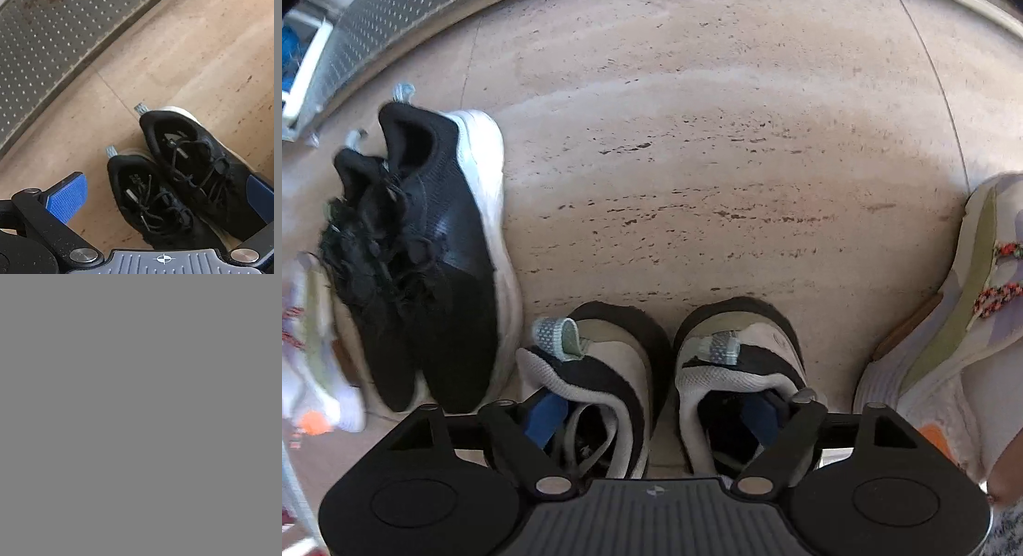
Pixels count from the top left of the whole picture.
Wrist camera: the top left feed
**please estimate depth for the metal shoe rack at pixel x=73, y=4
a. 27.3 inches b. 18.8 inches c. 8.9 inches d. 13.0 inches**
b. 18.8 inches

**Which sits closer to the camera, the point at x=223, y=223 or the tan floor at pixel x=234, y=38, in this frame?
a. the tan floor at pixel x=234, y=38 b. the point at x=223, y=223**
b. the point at x=223, y=223

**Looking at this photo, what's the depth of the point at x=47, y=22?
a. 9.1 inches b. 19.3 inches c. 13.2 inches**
b. 19.3 inches

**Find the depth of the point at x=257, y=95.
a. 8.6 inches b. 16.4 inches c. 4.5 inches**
b. 16.4 inches

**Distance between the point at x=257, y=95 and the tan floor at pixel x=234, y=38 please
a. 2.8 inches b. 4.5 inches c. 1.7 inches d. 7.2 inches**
b. 4.5 inches

